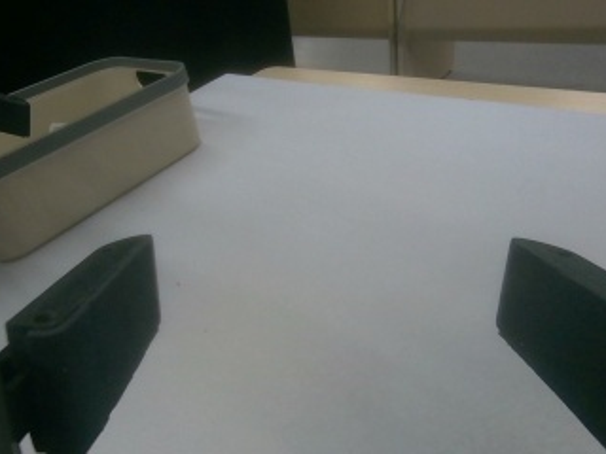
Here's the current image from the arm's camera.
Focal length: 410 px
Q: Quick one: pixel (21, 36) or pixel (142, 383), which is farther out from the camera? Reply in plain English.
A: In terms of distance to the camera, between pixel (142, 383) and pixel (21, 36) the larger belongs to pixel (21, 36).
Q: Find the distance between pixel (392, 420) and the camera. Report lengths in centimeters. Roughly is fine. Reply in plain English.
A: The estimated depth of pixel (392, 420) from the camera is 20 cm.
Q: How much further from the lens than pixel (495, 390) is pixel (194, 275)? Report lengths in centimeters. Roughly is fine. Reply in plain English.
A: Pixel (194, 275) is more remote from the camera than pixel (495, 390) by 10 cm.
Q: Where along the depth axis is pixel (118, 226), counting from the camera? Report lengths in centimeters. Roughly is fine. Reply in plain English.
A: Pixel (118, 226) is at a depth of 37 cm.
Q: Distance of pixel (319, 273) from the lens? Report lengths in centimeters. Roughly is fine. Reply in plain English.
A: From where the picture was taken, pixel (319, 273) is about 29 cm away.
